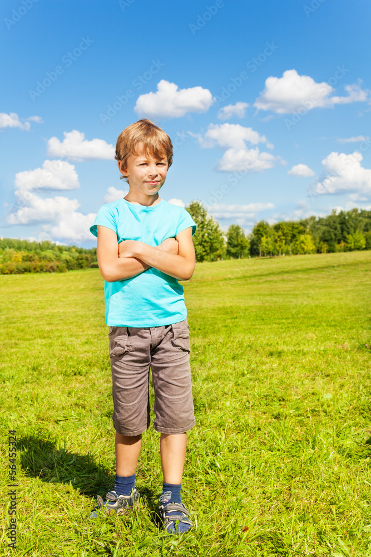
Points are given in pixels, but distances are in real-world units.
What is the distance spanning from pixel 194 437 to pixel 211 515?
92 centimetres

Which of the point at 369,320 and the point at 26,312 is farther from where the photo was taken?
the point at 26,312

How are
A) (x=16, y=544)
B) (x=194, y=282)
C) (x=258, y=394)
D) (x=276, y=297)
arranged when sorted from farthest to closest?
(x=194, y=282) → (x=276, y=297) → (x=258, y=394) → (x=16, y=544)

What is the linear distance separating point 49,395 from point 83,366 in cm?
119

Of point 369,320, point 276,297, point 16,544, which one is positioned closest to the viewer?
point 16,544

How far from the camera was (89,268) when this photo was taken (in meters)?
50.9

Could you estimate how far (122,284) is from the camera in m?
2.21

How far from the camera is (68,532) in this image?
83.9 inches

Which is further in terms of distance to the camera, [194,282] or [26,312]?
[194,282]

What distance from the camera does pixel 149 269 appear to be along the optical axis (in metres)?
2.22

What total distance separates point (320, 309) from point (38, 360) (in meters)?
8.71

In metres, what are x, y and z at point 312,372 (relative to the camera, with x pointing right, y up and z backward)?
(1.67, -1.24, -4.94)

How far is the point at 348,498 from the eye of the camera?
96.5 inches

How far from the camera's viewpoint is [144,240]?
7.32 ft

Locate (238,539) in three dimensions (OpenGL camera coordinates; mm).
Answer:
(298, -1453, -2088)

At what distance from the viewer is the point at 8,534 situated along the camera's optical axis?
6.94 ft

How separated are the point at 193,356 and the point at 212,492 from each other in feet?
10.6

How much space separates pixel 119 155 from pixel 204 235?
43.2 metres

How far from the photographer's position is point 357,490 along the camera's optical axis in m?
2.56

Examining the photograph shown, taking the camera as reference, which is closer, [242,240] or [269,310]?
[269,310]

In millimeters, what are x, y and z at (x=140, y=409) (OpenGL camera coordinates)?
(-267, -776, -2219)

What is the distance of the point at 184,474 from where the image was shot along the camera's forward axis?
2.73 m

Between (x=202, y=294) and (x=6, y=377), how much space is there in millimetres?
14482
